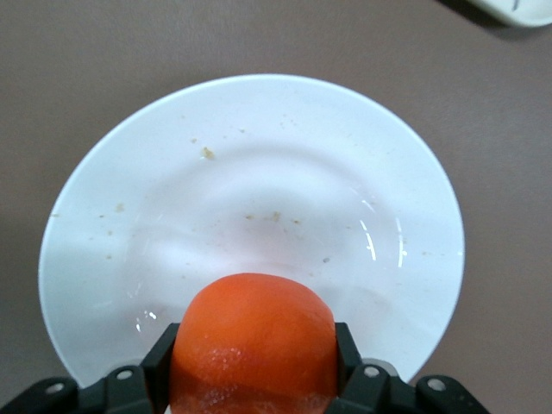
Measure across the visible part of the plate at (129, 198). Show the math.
True size ≈ 20.9 cm
Edges: (45, 232), (461, 226)
Size in pixels = √((461 − 45)² + (232 − 226)²) = 416 px
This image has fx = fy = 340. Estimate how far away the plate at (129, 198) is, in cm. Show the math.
Depth = focal length × true size / size in pixels = 340 × 20.9 / 416 = 17.1 cm
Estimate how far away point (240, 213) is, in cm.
18.5
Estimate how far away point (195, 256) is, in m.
0.19
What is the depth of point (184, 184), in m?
0.17
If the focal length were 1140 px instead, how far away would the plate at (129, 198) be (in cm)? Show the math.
Depth = focal length × true size / size in pixels = 1140 × 20.9 / 416 = 57.3 cm
